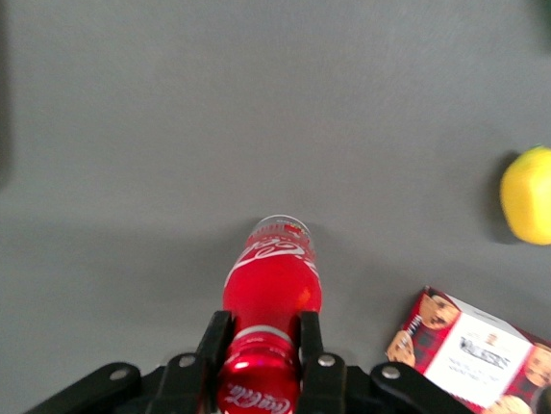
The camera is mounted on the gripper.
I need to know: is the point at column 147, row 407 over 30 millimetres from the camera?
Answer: yes
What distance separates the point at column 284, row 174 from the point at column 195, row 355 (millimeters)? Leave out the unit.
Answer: 230
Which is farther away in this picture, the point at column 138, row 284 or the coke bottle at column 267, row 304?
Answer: point at column 138, row 284
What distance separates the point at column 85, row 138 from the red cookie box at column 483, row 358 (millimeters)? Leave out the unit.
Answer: 399
